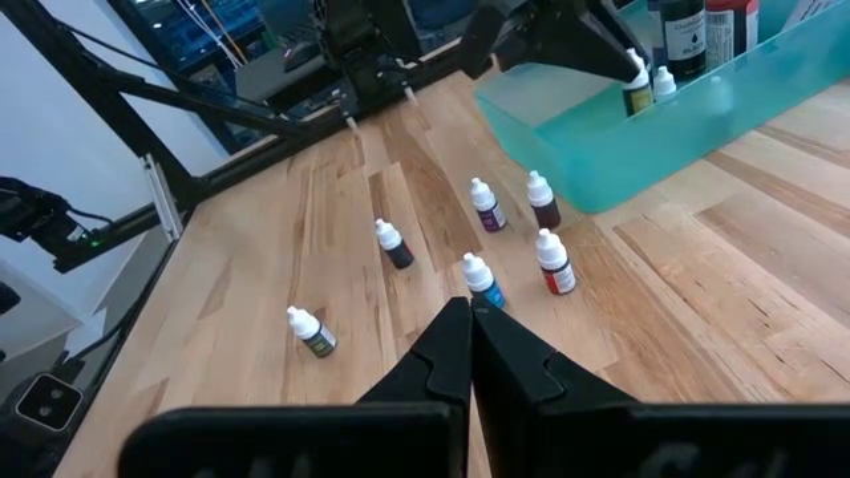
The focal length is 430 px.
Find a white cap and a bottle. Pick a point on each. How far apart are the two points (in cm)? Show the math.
White cap: pixel (480, 279), depth ≈ 27.7 cm
Bottle: pixel (308, 329), depth ≈ 31.4 cm
Offset in the image plane ≈ 12.8 cm
Depth offset = 31.4 − 27.7 = 3.7 cm
Straight-line distance = √(offset in the image plane² + depth offset²) = √(12.8² + 3.7²) = 13.3 cm
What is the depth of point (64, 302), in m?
2.390
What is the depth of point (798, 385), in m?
0.191
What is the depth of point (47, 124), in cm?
239.4
